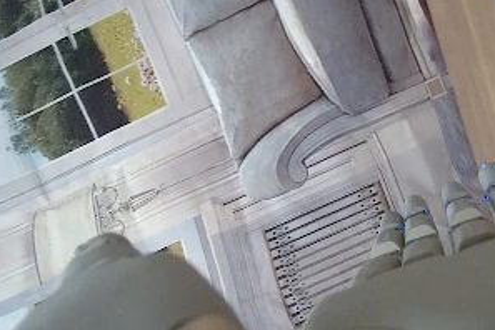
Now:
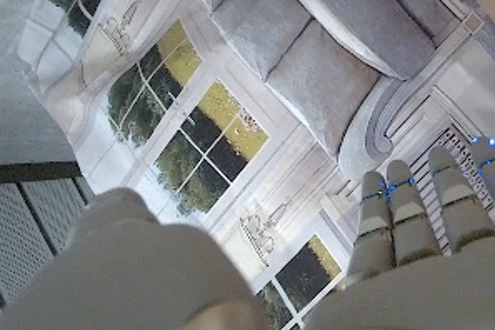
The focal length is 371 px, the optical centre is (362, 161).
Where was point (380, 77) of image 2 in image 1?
[321, 97]
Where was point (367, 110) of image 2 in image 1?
[293, 126]
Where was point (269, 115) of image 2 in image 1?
[176, 80]
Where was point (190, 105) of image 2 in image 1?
[80, 23]
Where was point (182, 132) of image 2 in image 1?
[55, 50]
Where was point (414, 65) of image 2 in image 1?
[361, 102]
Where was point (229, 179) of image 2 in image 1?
[96, 132]
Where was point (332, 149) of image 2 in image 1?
[238, 151]
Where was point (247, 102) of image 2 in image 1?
[155, 53]
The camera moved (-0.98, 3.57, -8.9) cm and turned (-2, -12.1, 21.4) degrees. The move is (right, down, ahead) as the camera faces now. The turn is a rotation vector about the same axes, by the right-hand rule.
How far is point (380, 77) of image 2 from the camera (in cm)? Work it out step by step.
Match in image 1: (321, 97)
Lens distortion: small, but non-square pixels can throw off triangulation
Depth by eye ≈ 65.2 cm
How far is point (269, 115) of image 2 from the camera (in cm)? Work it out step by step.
Match in image 1: (176, 80)
Lens distortion: small, but non-square pixels can throw off triangulation
Depth by eye ≈ 71.8 cm
